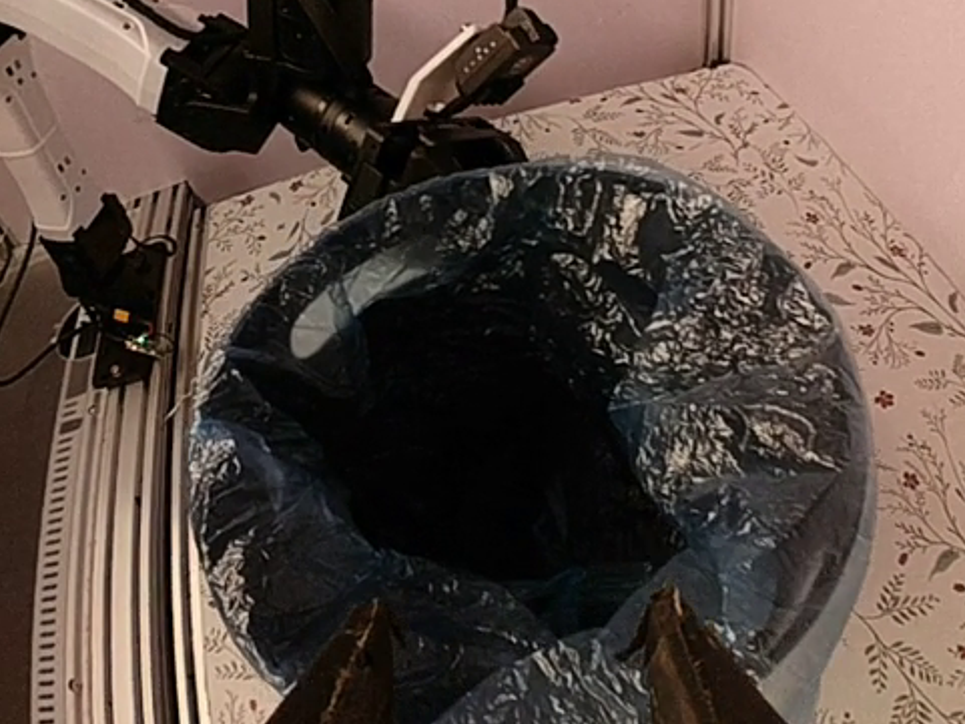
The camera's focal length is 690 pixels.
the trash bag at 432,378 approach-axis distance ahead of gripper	22cm
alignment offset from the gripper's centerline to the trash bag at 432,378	4cm left, then 10cm down
